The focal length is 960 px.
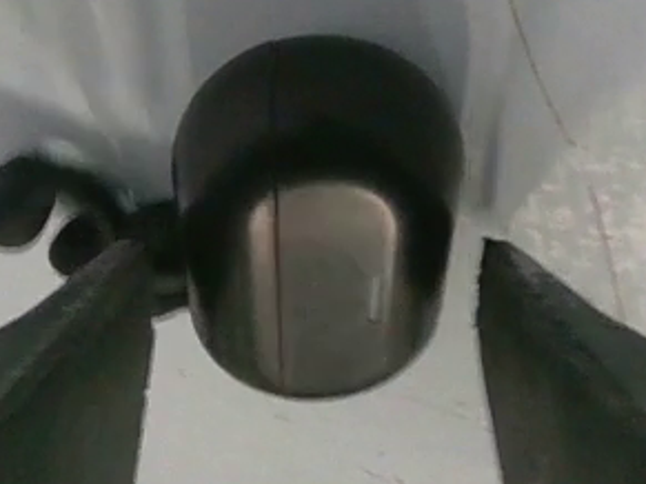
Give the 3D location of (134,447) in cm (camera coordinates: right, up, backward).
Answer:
(-2.6, -2.8, -13.3)

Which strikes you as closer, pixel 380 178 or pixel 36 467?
pixel 36 467

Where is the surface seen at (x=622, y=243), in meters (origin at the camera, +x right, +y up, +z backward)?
(0.047, 0.000, -0.150)

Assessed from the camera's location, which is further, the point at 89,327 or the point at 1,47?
the point at 1,47

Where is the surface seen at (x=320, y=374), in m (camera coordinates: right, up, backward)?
(0.000, -0.019, -0.144)

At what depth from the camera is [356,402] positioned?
0.20m

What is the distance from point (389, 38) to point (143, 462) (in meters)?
0.15

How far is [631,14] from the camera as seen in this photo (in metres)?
0.12

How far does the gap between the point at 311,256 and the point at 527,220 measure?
4.1 centimetres

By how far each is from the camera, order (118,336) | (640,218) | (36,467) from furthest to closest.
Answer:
(640,218)
(118,336)
(36,467)

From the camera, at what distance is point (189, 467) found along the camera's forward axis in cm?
24.0

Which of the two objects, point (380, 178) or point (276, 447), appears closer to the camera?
point (380, 178)

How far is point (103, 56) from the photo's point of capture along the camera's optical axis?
5.75 inches

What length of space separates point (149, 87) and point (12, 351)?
6.2 centimetres

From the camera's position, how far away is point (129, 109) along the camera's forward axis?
15.3 centimetres

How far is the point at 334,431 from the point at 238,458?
3.1 cm

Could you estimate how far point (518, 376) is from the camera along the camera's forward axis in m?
0.12

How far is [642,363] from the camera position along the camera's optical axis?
3.80 inches

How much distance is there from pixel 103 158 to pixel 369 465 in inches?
3.85

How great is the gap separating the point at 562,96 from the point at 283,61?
39mm

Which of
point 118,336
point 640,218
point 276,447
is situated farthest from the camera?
point 276,447

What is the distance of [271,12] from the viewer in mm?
132

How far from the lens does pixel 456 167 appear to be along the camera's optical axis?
0.441 ft
